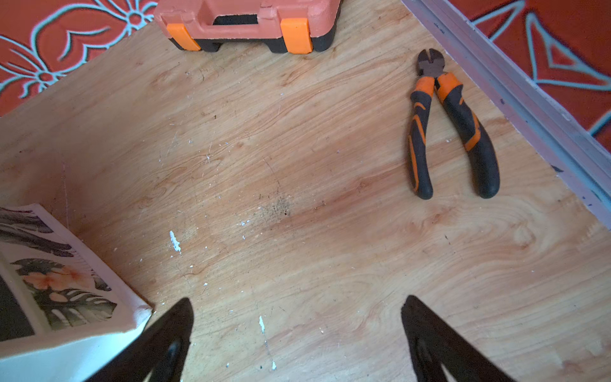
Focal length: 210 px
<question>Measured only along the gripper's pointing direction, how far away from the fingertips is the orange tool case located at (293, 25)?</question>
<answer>24.5 centimetres from the fingertips.</answer>
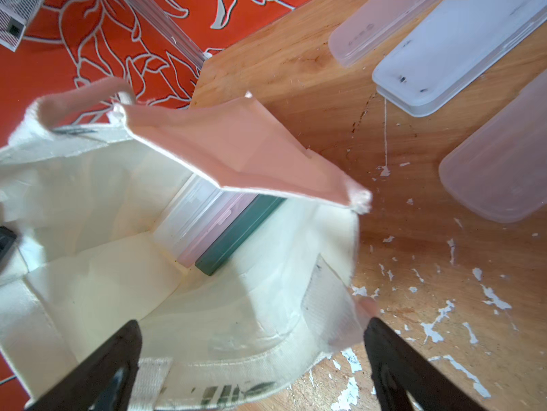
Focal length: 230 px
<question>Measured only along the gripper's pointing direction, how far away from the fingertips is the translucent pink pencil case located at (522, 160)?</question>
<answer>12.5 centimetres from the fingertips.</answer>
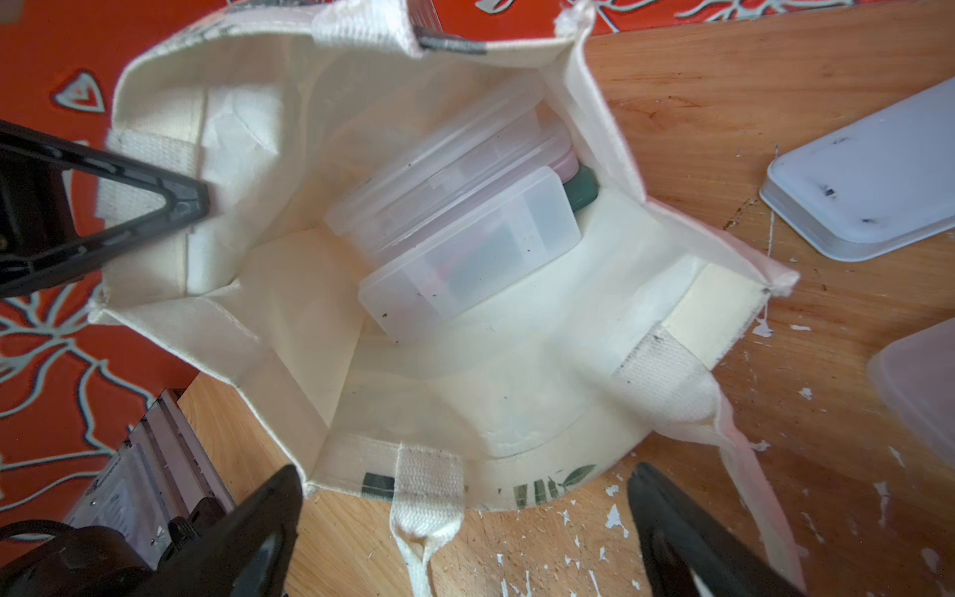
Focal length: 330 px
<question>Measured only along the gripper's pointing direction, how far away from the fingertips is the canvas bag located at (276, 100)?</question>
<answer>12.2 centimetres from the fingertips.</answer>
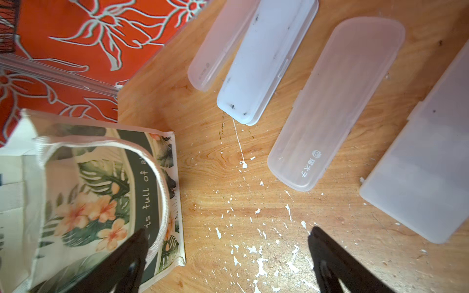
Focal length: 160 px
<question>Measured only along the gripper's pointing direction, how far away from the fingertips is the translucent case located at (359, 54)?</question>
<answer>15.9 centimetres from the fingertips.</answer>
